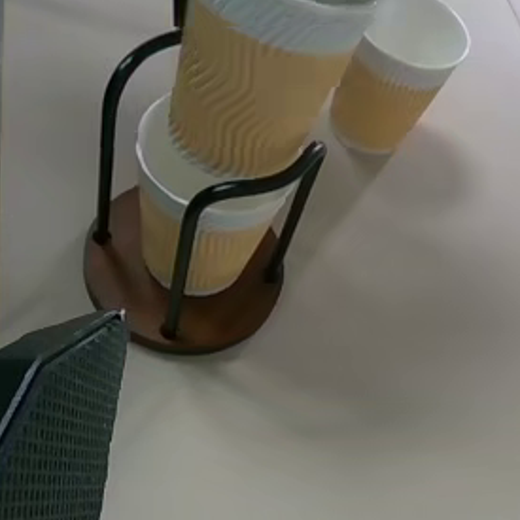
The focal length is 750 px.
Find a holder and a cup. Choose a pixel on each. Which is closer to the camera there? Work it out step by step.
Holder: pixel (225, 318), depth ≈ 36.7 cm
Cup: pixel (415, 44), depth ≈ 44.7 cm
Compare the depths: 36.7 < 44.7
Answer: holder
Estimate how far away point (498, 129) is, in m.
0.51
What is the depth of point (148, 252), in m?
0.36
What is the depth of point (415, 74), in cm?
41.3
